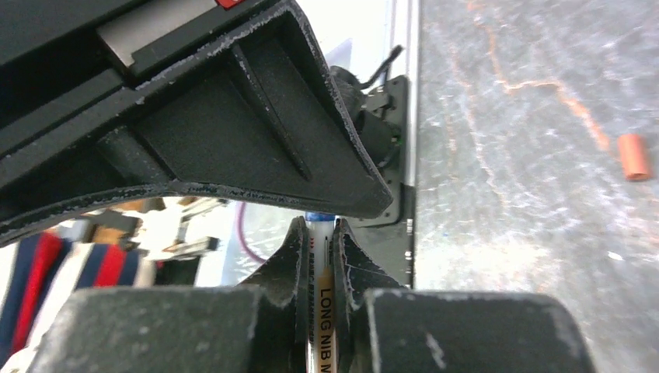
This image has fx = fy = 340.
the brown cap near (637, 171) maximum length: 3.2 centimetres
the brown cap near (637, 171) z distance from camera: 22.0 centimetres
